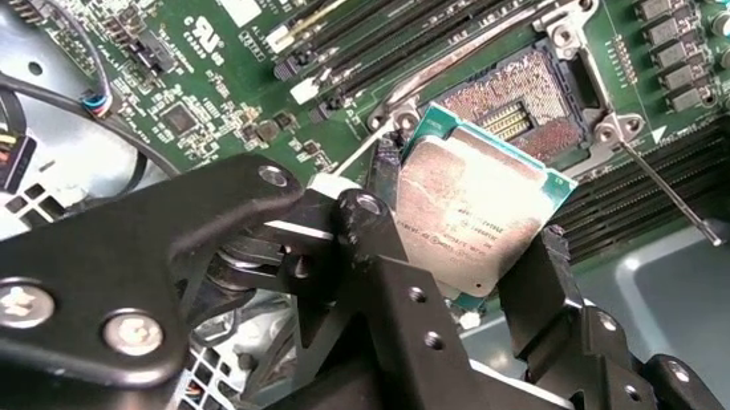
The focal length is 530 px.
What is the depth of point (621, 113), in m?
0.223
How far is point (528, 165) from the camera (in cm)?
14.0
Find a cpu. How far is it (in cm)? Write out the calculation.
Location: (479, 208)
Endpoints: (398, 173), (526, 246)
Apparent span = √((526 − 398)² + (246 − 173)²) = 147 px
Real span ≈ 4.1 cm
Depth = focal length × real span ÷ apparent span = 530 × 4.1 ÷ 147 = 14.8 cm
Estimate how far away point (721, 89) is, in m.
0.218
